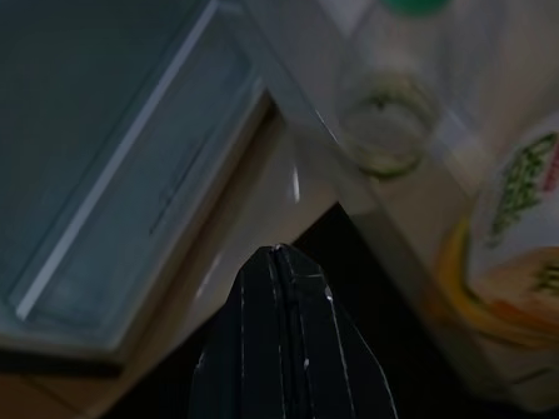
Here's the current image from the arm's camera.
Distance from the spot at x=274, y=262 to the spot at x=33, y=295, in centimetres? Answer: around 44.2 centimetres
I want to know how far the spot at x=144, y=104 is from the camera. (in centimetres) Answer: around 50.4 centimetres
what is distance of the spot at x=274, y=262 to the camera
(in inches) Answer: around 3.8 inches
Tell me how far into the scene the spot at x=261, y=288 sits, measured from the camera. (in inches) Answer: around 3.5 inches
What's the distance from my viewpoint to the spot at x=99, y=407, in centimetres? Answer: around 69.8 centimetres
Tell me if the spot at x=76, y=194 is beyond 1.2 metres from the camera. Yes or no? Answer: no
